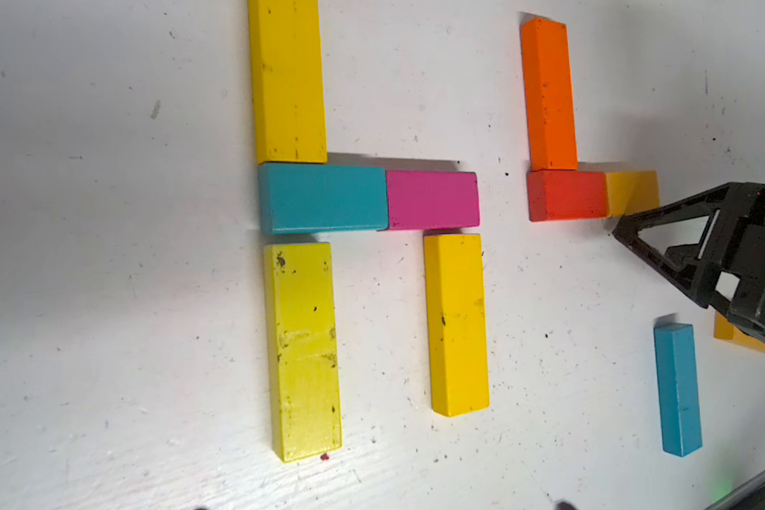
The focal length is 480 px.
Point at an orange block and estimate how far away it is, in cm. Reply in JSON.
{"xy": [540, 34], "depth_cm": 29.9}
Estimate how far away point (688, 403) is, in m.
0.365
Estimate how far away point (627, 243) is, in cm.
32.5
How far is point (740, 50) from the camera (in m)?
0.453
